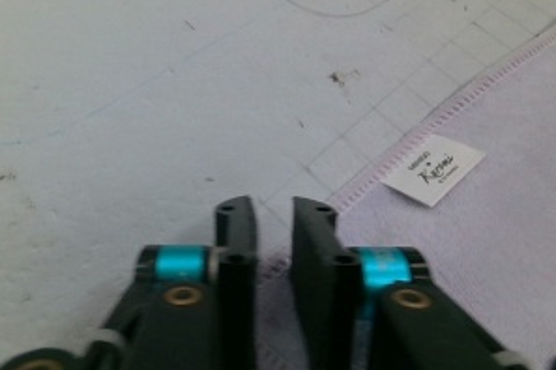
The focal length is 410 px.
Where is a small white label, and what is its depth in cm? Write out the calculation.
Location: (433, 167)
Edge pixels: (416, 149), (452, 187)
Size in pixels = sqrt((452 - 416)^2 + (187 - 149)^2) = 52 px
Real size ≈ 1.7 cm
Depth = focal length * real size / size in pixels = 410 * 1.7 / 52 = 13.4 cm
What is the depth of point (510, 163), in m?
0.141
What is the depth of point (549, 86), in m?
0.162
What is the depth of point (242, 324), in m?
0.077
